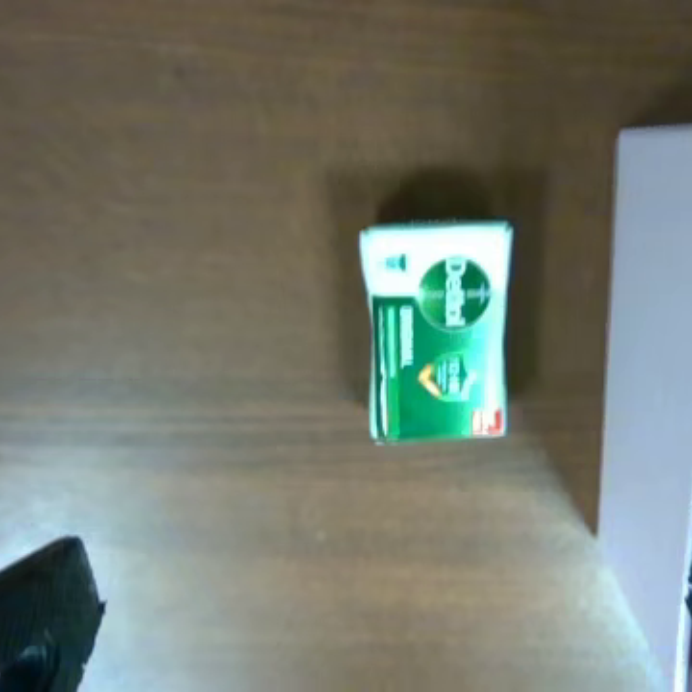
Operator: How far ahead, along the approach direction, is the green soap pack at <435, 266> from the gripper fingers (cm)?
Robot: 15.0
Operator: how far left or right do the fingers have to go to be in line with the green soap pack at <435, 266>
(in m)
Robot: 0.013 to the right
